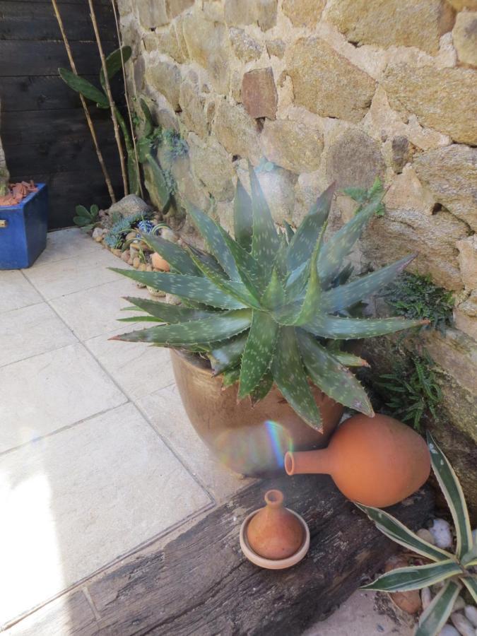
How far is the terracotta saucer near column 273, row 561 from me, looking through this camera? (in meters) around 1.33 m
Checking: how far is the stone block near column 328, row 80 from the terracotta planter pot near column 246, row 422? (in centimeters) around 86 cm
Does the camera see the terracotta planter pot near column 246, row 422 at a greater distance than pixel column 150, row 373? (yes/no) no
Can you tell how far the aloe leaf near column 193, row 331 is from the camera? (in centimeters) around 135 cm
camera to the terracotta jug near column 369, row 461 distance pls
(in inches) around 55 in
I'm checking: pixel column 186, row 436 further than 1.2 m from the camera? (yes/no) yes
